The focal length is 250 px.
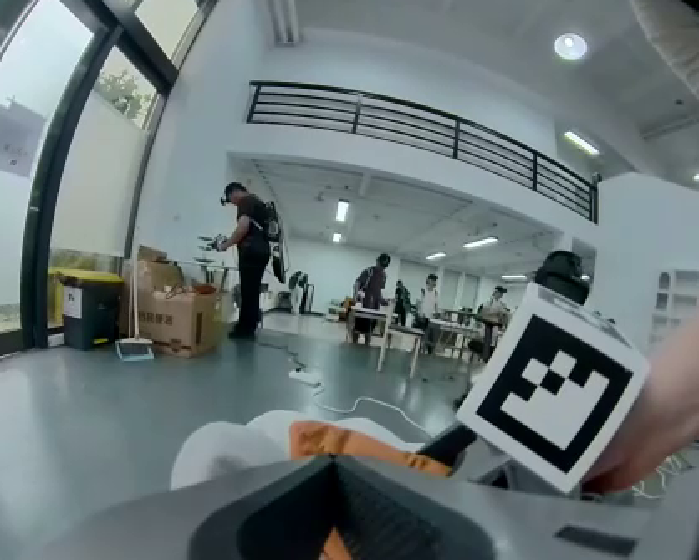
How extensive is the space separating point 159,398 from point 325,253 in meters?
5.931

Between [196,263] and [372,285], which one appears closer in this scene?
[196,263]

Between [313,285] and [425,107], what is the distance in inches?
182.23

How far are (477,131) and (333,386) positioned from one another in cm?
424.9

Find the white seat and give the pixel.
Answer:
(221,450)

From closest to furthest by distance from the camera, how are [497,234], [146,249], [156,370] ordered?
[156,370], [146,249], [497,234]

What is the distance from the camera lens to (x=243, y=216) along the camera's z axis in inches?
92.89

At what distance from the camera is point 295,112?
3.383 m

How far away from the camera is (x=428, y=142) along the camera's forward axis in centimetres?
353.9

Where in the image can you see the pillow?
(346, 442)

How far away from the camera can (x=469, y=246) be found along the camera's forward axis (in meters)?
5.613

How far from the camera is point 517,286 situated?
7007mm

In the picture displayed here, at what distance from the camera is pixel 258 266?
2438mm

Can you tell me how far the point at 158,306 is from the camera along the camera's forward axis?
1.553 meters

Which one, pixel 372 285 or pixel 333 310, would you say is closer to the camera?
pixel 372 285

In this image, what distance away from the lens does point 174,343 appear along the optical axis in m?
1.562

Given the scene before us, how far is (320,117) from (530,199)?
3.307m

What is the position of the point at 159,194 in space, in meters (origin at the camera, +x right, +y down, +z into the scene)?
(-1.706, -0.859, 1.993)

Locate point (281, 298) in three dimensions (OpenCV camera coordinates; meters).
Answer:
(-1.804, 0.461, 6.596)
